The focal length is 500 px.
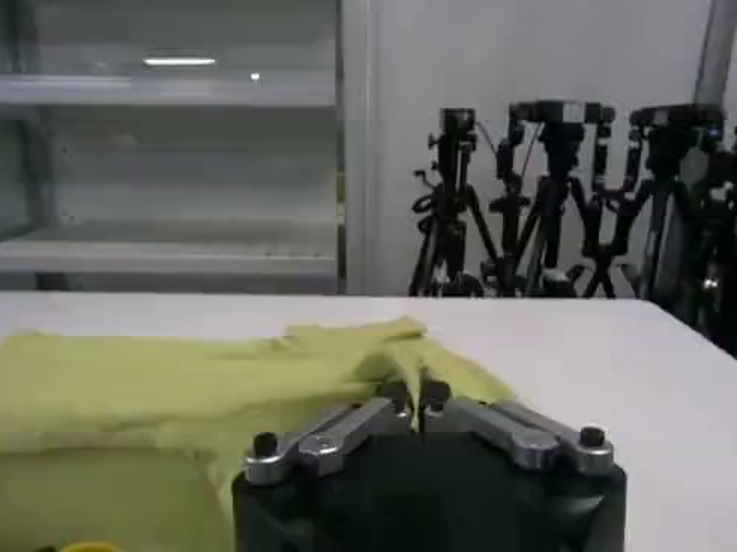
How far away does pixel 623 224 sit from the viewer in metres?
1.307

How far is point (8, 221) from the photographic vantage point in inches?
55.38

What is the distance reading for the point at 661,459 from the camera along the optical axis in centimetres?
33.0

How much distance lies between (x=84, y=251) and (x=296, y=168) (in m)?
0.582

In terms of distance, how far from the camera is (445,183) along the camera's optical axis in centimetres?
116.7

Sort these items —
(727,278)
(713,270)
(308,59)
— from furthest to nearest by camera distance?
(308,59) > (727,278) > (713,270)

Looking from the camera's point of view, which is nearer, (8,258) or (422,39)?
(8,258)

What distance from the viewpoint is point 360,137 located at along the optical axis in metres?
1.493

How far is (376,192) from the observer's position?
1.617 meters

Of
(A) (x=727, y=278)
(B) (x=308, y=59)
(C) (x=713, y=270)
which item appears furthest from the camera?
(B) (x=308, y=59)

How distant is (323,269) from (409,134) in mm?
693

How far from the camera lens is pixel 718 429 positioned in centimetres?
36.1

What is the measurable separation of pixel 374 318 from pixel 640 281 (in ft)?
3.122

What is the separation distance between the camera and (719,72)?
4.870ft

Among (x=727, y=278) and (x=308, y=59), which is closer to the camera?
(x=727, y=278)

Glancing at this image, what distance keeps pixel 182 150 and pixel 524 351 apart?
1265mm

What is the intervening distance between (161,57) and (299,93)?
2.073 ft

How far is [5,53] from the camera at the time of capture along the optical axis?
1413 mm

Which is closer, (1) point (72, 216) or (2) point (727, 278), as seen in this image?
(2) point (727, 278)

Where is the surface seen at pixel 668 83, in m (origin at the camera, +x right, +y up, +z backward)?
(0.961, 0.617, -1.529)

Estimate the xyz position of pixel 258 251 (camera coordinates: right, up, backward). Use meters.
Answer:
(-0.257, 0.058, -1.199)

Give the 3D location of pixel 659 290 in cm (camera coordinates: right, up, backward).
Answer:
(73.3, -3.5, -119.8)

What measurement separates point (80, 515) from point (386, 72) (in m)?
1.493
